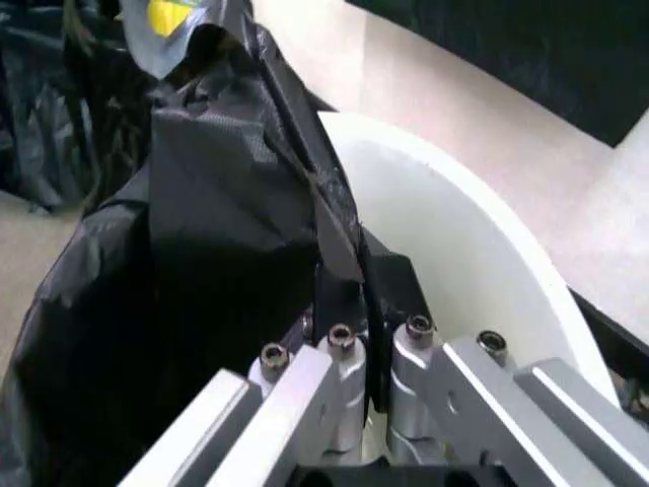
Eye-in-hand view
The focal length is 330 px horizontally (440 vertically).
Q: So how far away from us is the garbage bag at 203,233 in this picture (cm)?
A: 14.2
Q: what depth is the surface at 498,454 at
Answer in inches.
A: 2.5
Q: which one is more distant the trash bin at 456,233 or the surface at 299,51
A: surface at 299,51
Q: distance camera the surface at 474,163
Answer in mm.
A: 435
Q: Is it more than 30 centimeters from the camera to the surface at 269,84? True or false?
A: false
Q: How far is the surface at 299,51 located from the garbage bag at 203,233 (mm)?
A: 477
